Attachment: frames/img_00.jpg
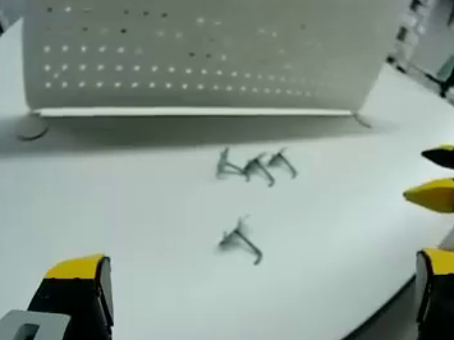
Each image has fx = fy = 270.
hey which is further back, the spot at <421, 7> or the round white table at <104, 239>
spot at <421, 7>
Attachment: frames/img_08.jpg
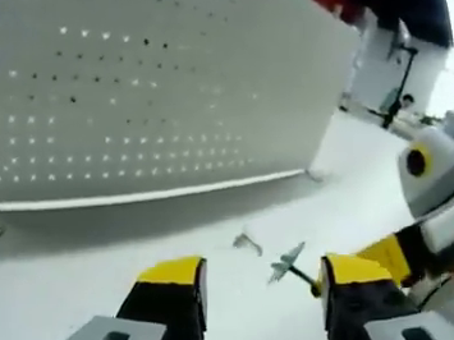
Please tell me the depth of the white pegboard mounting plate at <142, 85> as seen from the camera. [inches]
12.5
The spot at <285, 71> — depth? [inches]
17.8
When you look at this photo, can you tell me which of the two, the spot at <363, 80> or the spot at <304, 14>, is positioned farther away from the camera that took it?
spot at <363, 80>
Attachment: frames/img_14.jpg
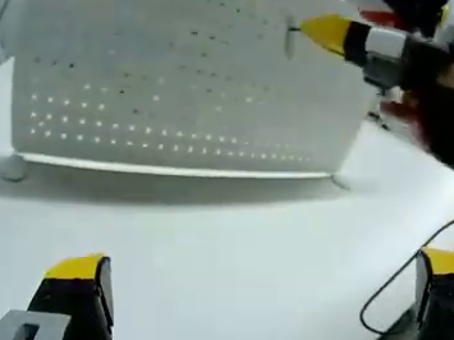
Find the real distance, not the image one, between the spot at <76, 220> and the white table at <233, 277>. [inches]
7.9
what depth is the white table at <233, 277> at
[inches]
12.2
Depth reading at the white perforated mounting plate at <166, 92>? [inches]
14.8
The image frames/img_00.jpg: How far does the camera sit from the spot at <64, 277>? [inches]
3.2
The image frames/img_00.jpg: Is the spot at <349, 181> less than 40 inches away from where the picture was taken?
Yes
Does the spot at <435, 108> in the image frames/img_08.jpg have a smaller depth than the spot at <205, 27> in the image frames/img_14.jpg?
No
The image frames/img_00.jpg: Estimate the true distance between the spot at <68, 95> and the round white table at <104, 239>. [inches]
8.5
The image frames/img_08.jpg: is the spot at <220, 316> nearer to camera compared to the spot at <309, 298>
Yes
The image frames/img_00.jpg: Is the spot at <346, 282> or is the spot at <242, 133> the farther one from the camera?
spot at <242, 133>
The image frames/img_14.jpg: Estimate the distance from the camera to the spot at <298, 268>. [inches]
13.9
